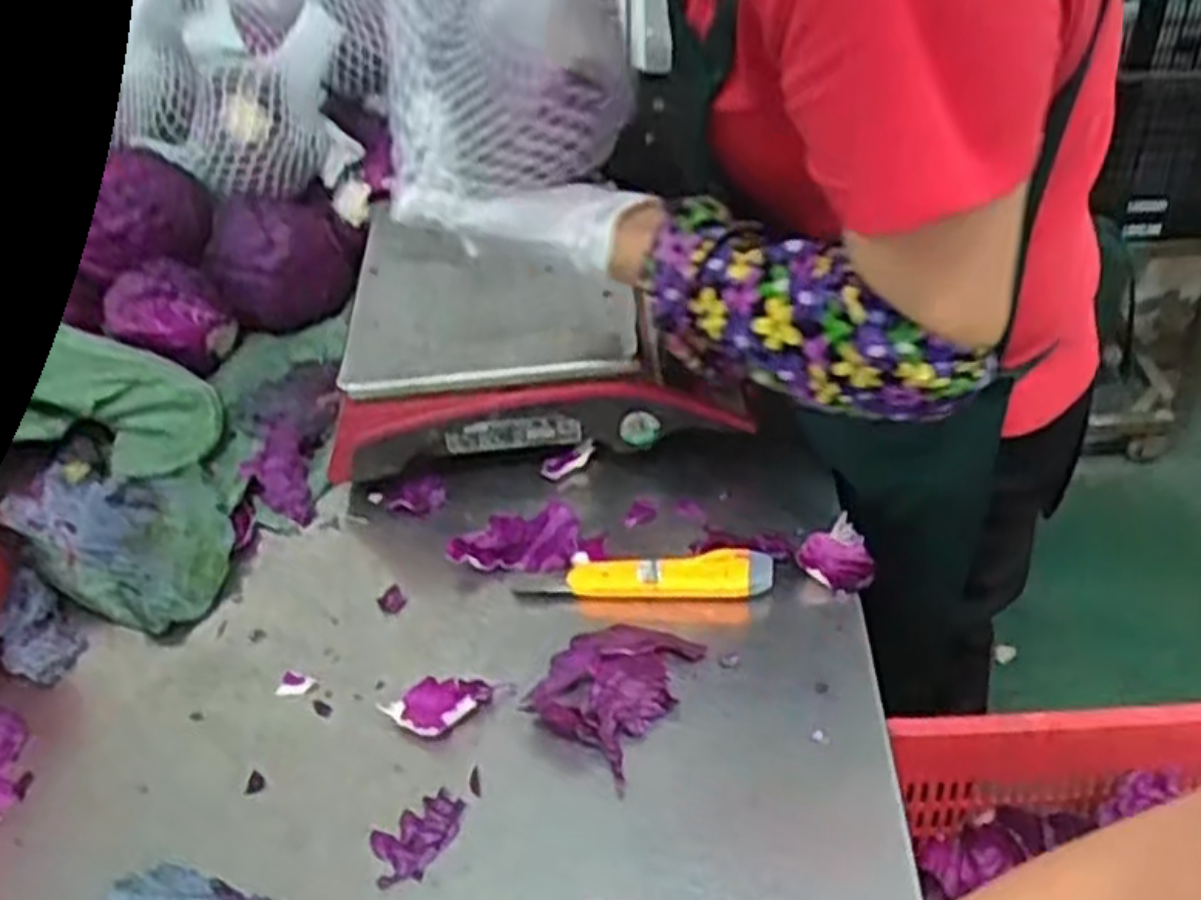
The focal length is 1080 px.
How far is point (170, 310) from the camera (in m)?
0.827
